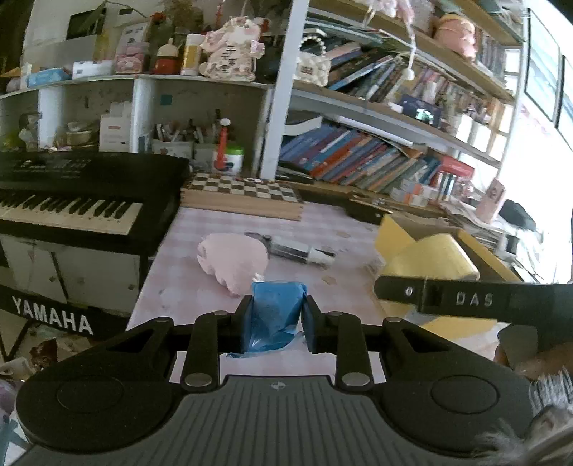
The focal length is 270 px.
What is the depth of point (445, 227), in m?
0.49
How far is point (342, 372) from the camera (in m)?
0.06
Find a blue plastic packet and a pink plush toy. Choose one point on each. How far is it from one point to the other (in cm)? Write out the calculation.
Blue plastic packet: at (275, 315), depth ≈ 13.5 cm
Pink plush toy: at (235, 260), depth ≈ 35.4 cm
Offset across the image ≈ 5.6 cm
Depth offset = 35.4 - 13.5 = 21.9 cm
Distance = √(offset across the image² + depth offset²) = √(5.6² + 21.9²) = 22.6 cm
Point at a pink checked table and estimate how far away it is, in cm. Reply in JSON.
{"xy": [186, 272], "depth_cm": 39.4}
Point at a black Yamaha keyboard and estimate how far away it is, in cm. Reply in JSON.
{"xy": [75, 196], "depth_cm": 48.7}
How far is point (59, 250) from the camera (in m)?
0.79
